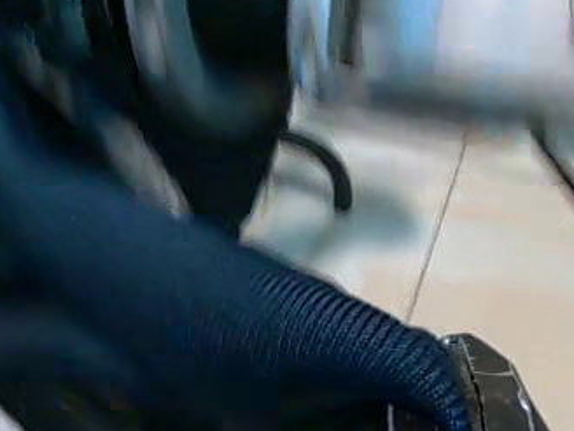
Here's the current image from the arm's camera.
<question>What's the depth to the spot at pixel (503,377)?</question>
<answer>81 millimeters</answer>
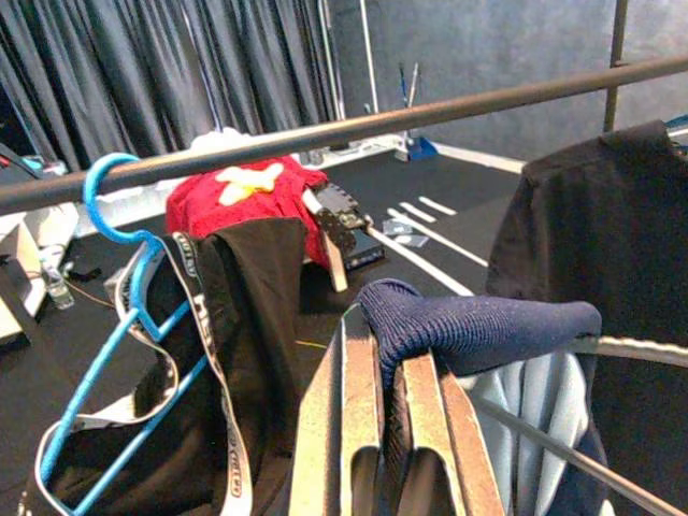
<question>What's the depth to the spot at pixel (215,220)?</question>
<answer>1446 millimeters</answer>
